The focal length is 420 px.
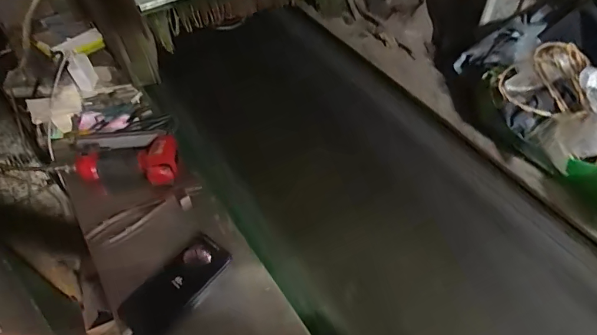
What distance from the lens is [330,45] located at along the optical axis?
1442 mm

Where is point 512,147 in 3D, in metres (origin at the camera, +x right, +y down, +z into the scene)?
(0.401, -0.037, 0.787)

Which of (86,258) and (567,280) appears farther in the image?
(86,258)

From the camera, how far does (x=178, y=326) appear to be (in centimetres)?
59.9

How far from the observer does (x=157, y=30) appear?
110.7 cm

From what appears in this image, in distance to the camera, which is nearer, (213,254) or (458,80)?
(213,254)

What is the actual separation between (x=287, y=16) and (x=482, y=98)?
2.198 ft

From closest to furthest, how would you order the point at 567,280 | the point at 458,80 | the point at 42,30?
1. the point at 567,280
2. the point at 458,80
3. the point at 42,30

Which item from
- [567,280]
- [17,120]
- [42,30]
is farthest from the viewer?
[42,30]

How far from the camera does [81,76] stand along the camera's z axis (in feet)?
3.30

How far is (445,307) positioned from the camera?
64.6 cm

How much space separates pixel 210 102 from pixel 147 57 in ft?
1.23

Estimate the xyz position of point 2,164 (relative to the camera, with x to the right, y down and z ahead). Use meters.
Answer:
(-0.763, -0.007, 1.087)

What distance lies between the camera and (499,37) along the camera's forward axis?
0.81 meters

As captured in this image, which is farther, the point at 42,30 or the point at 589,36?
the point at 42,30

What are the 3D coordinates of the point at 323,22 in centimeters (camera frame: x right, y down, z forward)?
(8.1, -46.6, 135.3)

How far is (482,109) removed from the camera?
816 millimetres

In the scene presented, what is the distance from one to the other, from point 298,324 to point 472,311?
0.27 metres

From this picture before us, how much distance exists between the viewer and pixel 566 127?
661mm

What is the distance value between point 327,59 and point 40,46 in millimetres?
903

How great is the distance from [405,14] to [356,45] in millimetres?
219

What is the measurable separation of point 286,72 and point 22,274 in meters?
1.01

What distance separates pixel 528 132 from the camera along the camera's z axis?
710 millimetres
